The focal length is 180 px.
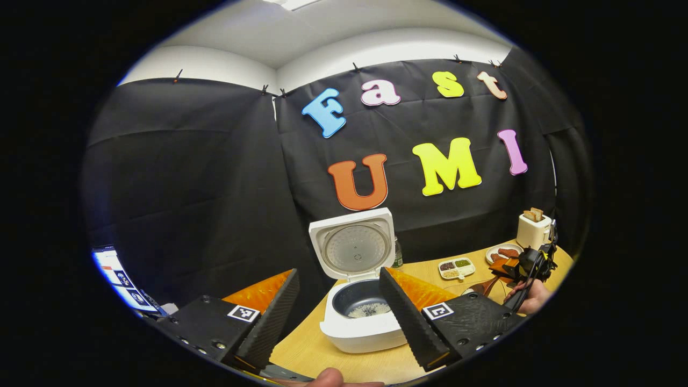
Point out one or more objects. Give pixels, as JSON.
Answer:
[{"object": "white rice cooker", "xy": [361, 327]}]

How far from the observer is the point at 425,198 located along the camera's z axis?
0.747 m

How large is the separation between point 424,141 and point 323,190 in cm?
59.9

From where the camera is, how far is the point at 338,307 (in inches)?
15.31

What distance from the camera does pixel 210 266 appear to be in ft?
1.643

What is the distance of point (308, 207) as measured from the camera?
0.939m

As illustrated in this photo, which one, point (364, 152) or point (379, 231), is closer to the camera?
point (379, 231)

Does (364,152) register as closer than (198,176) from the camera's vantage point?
No

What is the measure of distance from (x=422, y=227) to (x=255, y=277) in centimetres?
85.1

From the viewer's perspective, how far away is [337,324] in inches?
11.34

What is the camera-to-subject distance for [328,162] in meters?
0.905

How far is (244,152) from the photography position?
2.417 ft

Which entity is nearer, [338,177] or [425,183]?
[425,183]

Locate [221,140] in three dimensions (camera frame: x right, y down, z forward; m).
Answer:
(-0.579, -0.297, 0.623)

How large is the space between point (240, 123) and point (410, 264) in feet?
3.788

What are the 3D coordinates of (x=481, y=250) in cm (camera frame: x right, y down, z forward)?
(63.5, 28.7, 55.4)

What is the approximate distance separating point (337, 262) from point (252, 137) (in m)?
0.805

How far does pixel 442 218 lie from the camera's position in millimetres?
718
